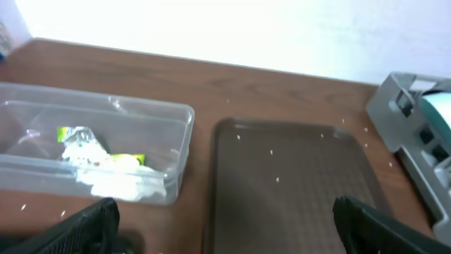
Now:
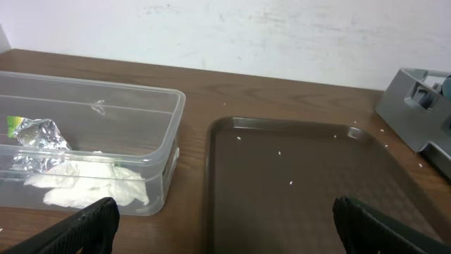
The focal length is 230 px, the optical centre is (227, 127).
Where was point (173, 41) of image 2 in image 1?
[182, 34]
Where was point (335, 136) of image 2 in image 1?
[322, 135]
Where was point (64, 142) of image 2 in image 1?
[98, 144]
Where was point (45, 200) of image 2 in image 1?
[91, 192]
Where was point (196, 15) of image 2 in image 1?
[204, 11]
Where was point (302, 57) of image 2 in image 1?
[303, 53]
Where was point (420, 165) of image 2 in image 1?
[390, 164]
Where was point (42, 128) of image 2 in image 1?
[81, 133]
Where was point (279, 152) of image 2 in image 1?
[271, 151]
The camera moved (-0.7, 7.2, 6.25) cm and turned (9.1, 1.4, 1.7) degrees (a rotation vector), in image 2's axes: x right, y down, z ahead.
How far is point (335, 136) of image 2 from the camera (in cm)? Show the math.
Match in image 1: (322, 135)
Lens distortion: small
Corrected for the turn = (322, 135) rotated by (-9.1, -1.4, -1.7) degrees = (318, 169)
Disparity in y = 169 - 136 = 33 px
Pixels from centre = 169 - 127 = 42 px
Depth = (focal length · move down - pixels from centre · move ahead) / disparity = (230 · 7.2 - 42 · 6.25) / 33 = (1656 - 262.5) / 33 = 1393.5 / 33 = 42.2 cm
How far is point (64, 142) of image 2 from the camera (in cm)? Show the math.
Match in image 1: (98, 144)
Lens distortion: small
Corrected for the turn = (98, 144) rotated by (-9.1, -1.4, -1.7) degrees = (88, 186)
Disparity in y = 186 - 142 = 44 px
Pixels from centre = 186 - 127 = 59 px
Depth = (focal length · move down - pixels from centre · move ahead) / disparity = (230 · 7.2 - 59 · 6.25) / 44 = (1656 - 368.75) / 44 = 1287.25 / 44 = 29.3 cm
